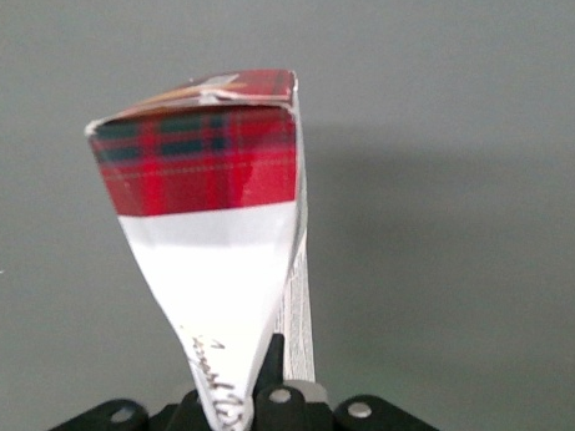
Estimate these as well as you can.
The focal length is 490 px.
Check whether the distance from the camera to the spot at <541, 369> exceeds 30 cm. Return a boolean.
True
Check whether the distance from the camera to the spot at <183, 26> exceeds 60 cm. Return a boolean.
False
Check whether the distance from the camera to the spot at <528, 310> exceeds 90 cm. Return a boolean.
False
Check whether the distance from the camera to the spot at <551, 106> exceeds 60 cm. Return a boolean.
False
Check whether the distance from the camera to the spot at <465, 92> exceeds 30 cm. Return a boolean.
True
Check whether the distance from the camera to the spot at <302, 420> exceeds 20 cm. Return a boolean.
False
